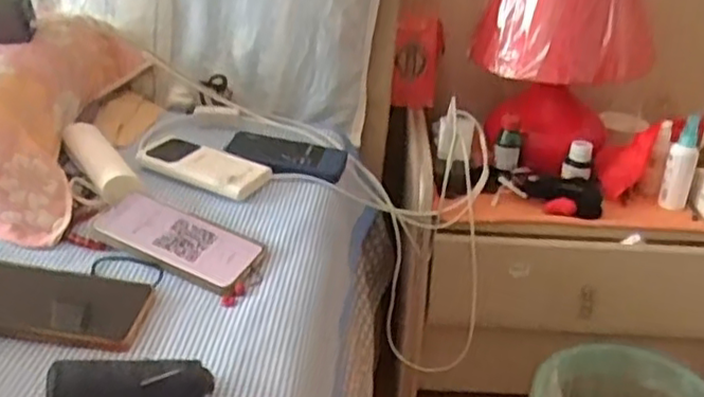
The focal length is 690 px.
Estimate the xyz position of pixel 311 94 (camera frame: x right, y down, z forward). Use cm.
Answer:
(-5.7, -14.6, 96.7)

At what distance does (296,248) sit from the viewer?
2.315ft

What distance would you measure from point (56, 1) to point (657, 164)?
0.899 metres

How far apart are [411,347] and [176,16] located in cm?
58.3

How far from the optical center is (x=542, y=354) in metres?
1.022

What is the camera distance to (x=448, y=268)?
0.956 m

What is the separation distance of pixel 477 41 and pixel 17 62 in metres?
0.675

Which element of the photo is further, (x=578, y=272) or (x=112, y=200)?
(x=578, y=272)

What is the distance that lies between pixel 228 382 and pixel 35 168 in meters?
0.331

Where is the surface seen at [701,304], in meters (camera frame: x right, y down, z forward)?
(0.492, 0.149, 0.967)

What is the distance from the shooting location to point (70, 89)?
2.720ft

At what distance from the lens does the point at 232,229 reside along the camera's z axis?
705mm

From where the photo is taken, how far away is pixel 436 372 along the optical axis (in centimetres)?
102.7

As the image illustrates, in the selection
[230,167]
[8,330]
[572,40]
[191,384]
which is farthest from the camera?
[572,40]

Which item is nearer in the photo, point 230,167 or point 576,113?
point 230,167

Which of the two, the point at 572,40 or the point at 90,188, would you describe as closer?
the point at 90,188

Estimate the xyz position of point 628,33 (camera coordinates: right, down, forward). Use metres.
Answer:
(0.387, -0.231, 0.960)

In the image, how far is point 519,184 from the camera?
1.018 meters

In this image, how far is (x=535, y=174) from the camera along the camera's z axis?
105.4 centimetres

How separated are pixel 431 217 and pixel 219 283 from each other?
0.376 meters

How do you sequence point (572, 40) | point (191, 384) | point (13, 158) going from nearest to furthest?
point (191, 384) → point (13, 158) → point (572, 40)

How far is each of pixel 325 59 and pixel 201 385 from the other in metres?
0.574

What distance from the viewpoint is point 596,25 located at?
0.936 meters
